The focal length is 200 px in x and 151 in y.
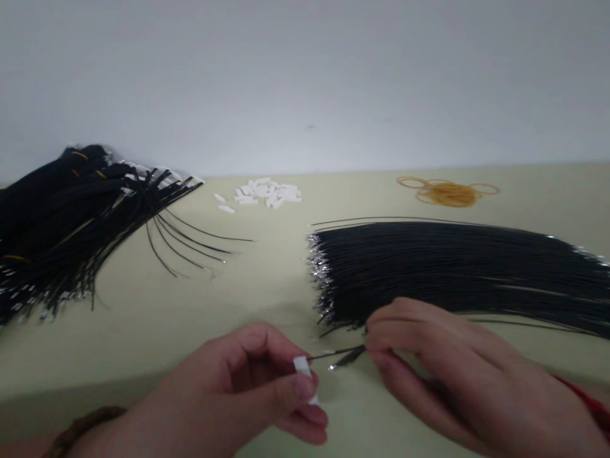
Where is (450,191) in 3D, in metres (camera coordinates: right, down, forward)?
(0.238, -0.085, 0.394)

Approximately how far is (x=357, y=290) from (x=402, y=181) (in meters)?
0.326

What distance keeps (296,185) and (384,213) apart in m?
0.167

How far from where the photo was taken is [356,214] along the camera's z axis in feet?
1.110

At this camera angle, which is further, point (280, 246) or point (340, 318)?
point (280, 246)

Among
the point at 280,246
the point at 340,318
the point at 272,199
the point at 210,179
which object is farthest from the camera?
the point at 210,179

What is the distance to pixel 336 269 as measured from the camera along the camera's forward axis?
23.7 centimetres

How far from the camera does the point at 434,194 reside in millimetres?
395

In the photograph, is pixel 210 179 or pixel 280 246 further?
pixel 210 179

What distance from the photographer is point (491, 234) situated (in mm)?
319

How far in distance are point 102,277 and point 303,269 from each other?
240mm

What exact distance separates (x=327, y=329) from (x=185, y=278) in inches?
6.44

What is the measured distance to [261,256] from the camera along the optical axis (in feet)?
0.820

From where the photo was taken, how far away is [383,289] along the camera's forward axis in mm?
221

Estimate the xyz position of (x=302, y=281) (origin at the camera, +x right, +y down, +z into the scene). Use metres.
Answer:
(-0.005, 0.080, 0.231)

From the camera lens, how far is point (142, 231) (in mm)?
260

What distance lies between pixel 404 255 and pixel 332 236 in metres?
0.087

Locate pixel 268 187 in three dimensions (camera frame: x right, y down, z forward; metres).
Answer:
(-0.071, -0.107, 0.381)

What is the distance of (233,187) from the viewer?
0.371 m

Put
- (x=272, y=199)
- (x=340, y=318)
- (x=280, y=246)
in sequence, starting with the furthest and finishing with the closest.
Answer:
(x=272, y=199) → (x=280, y=246) → (x=340, y=318)

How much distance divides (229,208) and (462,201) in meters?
0.383

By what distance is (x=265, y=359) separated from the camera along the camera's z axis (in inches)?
5.82
